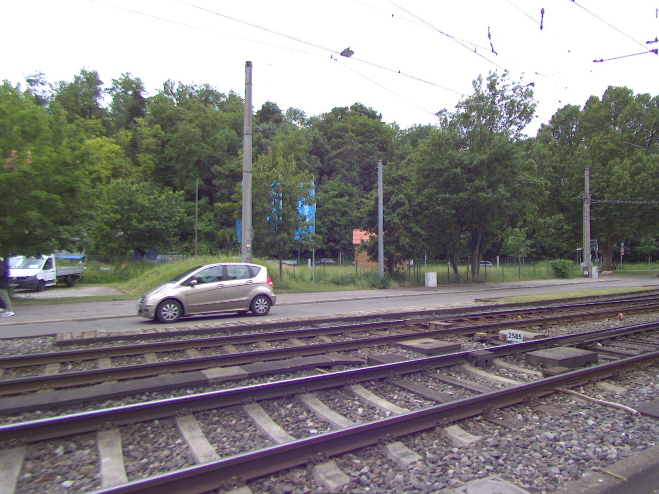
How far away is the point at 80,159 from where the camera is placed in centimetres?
1660

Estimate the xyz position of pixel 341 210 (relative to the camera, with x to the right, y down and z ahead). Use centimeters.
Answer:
(195, -548, 6443)

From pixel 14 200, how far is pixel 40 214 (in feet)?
7.33

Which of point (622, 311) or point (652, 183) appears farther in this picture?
point (652, 183)

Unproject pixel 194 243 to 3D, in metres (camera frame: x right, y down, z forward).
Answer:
(-18.54, -0.53, 55.87)

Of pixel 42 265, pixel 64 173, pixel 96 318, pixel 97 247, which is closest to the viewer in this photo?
pixel 96 318

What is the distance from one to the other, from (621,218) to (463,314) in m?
46.0

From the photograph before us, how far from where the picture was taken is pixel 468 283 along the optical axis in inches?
1029

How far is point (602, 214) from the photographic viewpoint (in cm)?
4766

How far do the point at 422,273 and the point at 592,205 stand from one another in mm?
33838

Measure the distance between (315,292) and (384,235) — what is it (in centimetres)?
802

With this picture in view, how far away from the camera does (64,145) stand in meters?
15.4

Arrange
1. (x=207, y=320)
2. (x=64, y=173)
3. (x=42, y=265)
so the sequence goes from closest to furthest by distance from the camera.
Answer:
1. (x=207, y=320)
2. (x=64, y=173)
3. (x=42, y=265)

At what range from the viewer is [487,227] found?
30.7m

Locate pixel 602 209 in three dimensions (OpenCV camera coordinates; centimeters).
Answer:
(3245, -426, 4771)

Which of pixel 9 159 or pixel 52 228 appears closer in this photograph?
pixel 9 159

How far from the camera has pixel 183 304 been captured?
10879 mm

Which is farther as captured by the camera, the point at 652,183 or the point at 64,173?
the point at 652,183

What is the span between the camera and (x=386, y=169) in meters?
27.4

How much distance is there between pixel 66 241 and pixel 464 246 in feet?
79.6

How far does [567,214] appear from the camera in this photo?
51788 mm

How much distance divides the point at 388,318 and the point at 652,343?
4.91 meters

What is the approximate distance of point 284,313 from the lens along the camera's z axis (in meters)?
11.3
